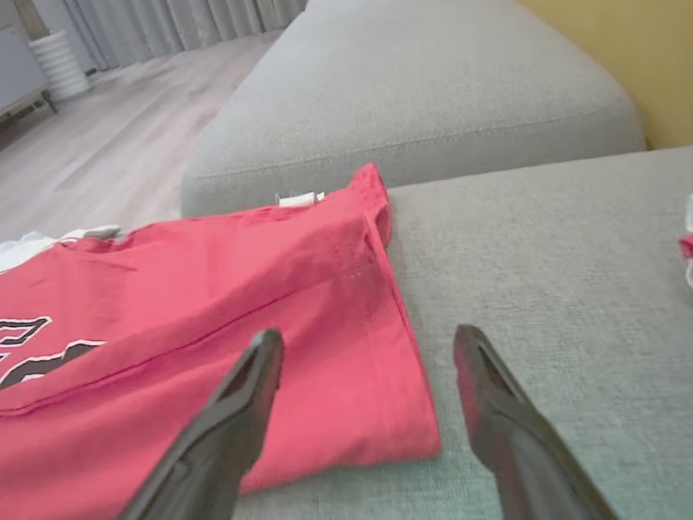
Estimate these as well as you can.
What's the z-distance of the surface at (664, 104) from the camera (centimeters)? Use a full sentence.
The z-distance from the camera to the surface at (664, 104) is 47.9 cm.

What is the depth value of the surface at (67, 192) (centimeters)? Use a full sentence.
From where the picture was taken, the surface at (67, 192) is about 157.9 cm away.

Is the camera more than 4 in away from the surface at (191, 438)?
No.

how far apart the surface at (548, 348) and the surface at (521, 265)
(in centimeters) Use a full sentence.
A straight line from the surface at (548, 348) to the surface at (521, 265) would be 5.5 cm long.

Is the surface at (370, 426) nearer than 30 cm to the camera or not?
Yes.

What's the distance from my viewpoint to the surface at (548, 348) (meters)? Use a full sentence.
In camera coordinates, the surface at (548, 348) has a depth of 0.165 m.

